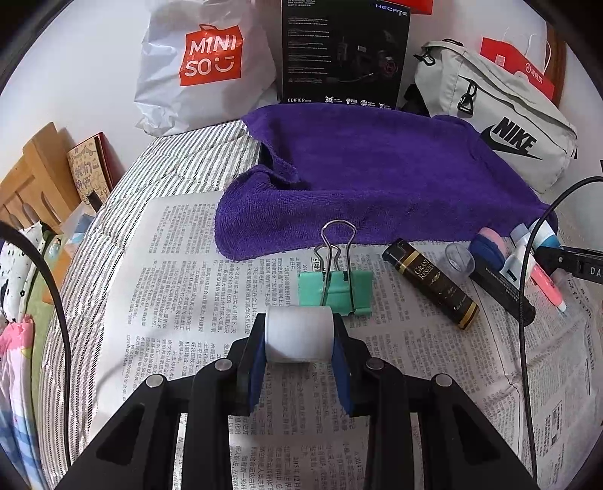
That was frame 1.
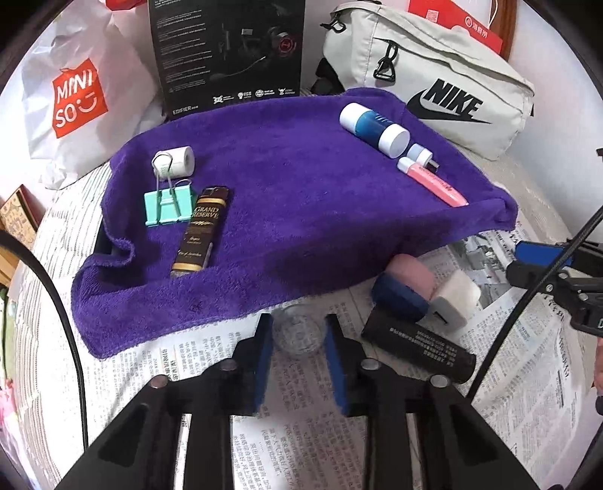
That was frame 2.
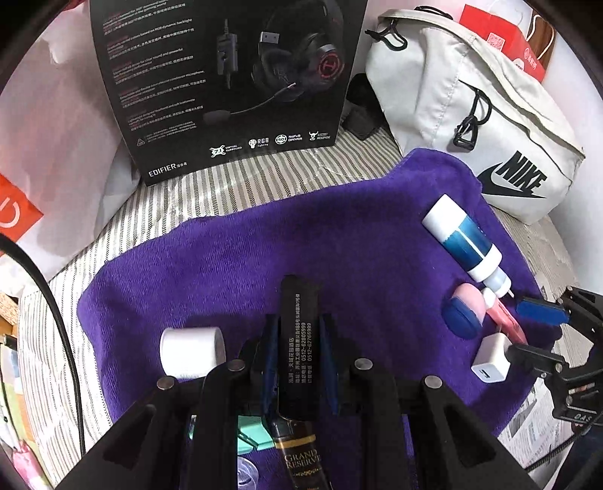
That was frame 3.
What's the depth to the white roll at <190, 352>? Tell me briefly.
Its depth is about 10.1 centimetres.
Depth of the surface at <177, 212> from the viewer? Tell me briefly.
That's 18.0 centimetres.
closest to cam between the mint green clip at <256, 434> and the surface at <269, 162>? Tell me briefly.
That's the mint green clip at <256, 434>.
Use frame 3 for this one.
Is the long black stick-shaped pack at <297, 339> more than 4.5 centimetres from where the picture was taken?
yes
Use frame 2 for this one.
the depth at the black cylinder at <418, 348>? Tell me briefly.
10.9 centimetres, roughly.
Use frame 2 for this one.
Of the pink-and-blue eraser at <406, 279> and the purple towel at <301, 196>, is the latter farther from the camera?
yes
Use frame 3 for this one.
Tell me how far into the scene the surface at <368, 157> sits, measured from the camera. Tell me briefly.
Close to 23.4 centimetres.
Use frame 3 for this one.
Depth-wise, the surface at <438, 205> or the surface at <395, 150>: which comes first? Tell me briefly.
That would be the surface at <438, 205>.
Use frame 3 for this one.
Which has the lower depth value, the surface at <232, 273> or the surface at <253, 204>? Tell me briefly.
The closer one is the surface at <232, 273>.
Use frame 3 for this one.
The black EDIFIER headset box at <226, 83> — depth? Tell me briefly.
Depth: 13.4 centimetres.
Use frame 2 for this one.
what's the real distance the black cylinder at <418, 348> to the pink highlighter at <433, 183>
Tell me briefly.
approx 15.2 centimetres
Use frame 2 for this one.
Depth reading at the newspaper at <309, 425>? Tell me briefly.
Approximately 9.7 centimetres.
